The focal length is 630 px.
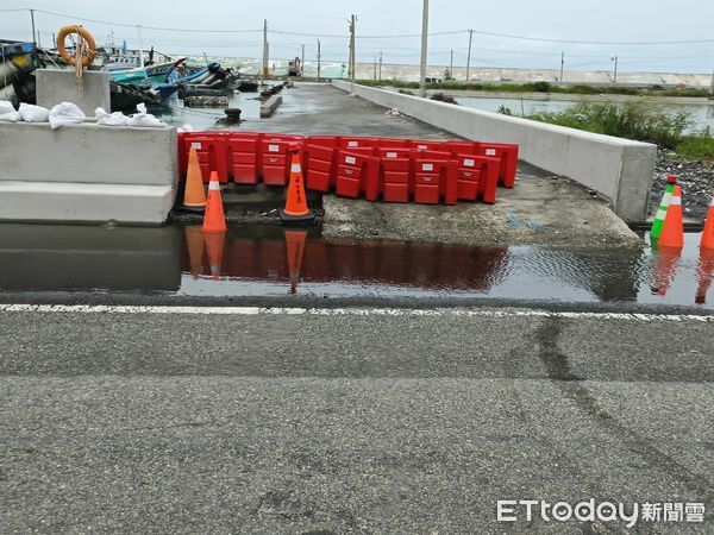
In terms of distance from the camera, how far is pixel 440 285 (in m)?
6.22

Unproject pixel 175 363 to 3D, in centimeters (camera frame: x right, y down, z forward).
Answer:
(-124, 65, 430)

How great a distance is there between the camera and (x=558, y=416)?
370cm

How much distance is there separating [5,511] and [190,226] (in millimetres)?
5760

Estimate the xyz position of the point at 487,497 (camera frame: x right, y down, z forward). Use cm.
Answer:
(61, 108, 295)

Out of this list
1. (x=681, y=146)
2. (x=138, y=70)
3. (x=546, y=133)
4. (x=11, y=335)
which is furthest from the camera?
(x=138, y=70)

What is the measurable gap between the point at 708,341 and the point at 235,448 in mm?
3825

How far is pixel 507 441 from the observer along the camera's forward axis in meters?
3.42

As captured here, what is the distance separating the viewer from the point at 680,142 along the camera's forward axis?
1788 centimetres

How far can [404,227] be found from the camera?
8.29 meters

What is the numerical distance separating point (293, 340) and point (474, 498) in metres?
2.15

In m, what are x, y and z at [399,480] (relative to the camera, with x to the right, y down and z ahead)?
(0.20, 1.04, 3.05)

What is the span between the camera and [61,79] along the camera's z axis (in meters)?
10.9

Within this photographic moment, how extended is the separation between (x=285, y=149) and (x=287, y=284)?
11.8ft

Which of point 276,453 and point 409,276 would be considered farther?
point 409,276

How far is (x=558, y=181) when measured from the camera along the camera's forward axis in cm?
1041

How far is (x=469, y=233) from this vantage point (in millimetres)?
8234

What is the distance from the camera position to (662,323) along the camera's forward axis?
535cm

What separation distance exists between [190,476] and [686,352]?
3722 mm

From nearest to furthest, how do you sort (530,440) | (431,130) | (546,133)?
(530,440) → (546,133) → (431,130)

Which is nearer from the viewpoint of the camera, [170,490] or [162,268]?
[170,490]

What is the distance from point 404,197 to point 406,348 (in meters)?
4.59

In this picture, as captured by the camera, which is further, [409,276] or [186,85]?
[186,85]
